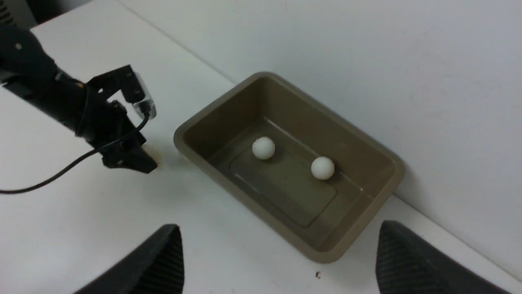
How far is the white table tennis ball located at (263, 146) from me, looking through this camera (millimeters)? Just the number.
641
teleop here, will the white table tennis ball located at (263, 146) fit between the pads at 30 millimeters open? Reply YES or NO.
NO.
